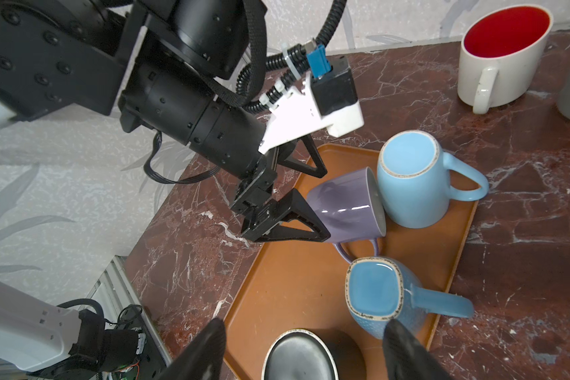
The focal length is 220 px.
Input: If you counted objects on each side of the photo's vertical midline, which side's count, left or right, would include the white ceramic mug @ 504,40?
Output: right
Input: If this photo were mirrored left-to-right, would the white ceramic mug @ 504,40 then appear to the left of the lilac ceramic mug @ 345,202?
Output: yes
